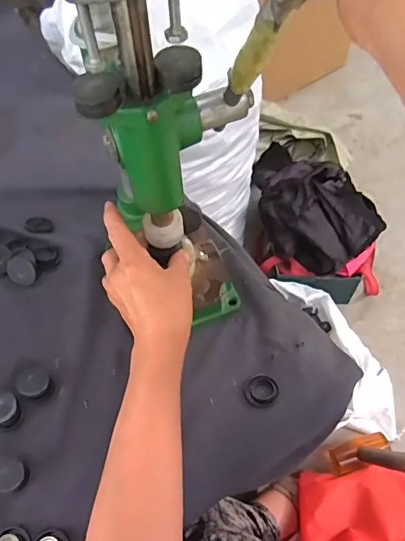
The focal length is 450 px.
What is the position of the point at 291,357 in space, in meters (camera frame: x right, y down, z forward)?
(0.091, 0.091, 0.455)

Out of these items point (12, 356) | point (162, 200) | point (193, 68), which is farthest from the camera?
point (12, 356)

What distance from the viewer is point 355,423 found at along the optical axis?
885 mm

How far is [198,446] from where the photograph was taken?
16.68 inches

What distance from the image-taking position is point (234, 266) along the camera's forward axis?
0.54 meters

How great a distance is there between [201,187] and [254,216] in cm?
27.0

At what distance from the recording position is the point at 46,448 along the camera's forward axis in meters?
0.42

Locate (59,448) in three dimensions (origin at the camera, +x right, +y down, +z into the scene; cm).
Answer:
(-14.3, 17.7, 42.1)

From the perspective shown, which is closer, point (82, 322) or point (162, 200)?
point (162, 200)

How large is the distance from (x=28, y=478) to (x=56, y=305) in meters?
0.19

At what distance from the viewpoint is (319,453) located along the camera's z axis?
0.85 meters

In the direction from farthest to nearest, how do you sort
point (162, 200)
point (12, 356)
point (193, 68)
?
point (12, 356) → point (162, 200) → point (193, 68)

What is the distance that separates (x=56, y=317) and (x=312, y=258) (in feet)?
2.00

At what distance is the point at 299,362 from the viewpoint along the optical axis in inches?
17.74

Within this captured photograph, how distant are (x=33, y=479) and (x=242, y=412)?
0.701 ft

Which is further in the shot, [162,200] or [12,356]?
[12,356]

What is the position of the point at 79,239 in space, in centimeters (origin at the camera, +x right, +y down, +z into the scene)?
(-15.0, -3.1, 56.8)

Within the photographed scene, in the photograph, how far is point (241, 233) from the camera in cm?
106.6

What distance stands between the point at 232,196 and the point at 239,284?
451mm

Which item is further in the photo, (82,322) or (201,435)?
(82,322)

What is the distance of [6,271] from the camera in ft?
1.75

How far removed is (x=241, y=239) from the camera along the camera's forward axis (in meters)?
1.07

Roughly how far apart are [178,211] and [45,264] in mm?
191
